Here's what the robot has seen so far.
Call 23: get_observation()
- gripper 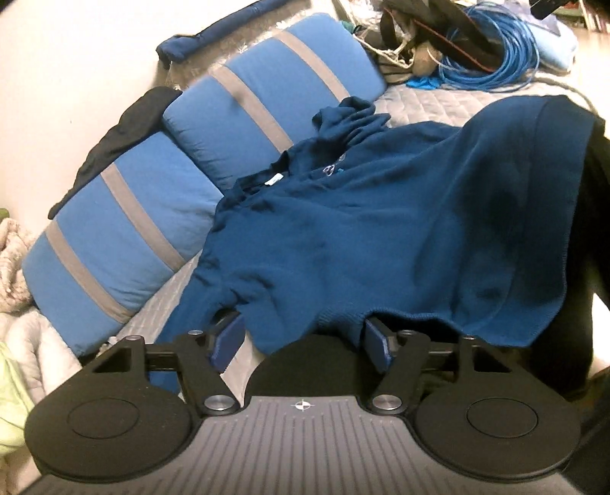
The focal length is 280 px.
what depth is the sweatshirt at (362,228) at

Around 15.1 inches

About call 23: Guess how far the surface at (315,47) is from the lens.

Around 23.8 inches

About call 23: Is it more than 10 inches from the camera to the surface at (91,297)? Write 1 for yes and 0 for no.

1

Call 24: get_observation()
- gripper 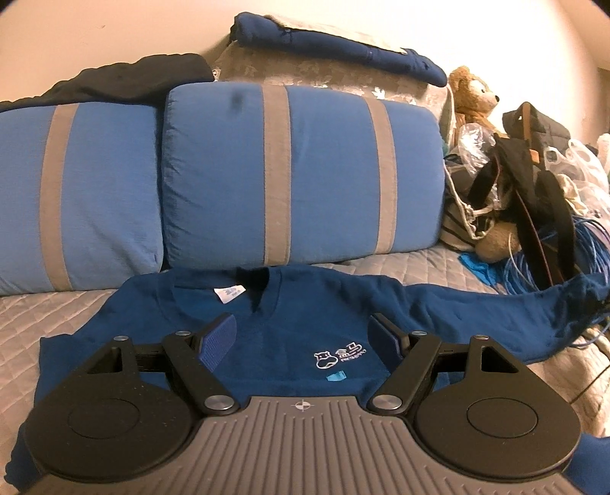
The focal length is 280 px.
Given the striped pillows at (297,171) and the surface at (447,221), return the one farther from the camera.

The surface at (447,221)

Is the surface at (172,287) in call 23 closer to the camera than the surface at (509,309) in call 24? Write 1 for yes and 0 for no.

0

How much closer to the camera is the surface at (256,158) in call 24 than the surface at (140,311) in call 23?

7.5 inches

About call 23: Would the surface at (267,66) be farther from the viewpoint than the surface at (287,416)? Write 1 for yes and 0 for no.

1

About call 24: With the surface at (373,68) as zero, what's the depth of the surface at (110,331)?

Around -10.5 inches

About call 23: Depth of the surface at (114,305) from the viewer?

Around 21.8 inches

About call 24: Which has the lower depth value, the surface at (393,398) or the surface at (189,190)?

The surface at (393,398)

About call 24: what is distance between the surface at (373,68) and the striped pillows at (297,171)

Around 13.6 inches

